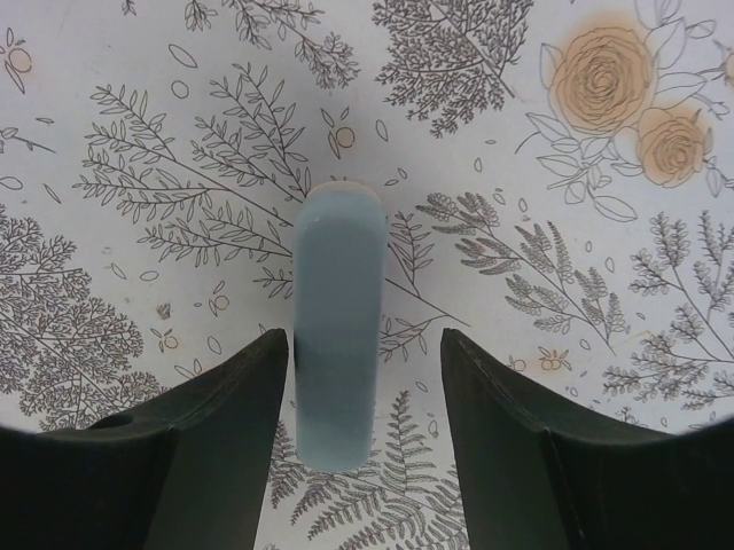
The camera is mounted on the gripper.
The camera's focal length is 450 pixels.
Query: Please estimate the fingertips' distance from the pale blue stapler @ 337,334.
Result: 1.0 cm
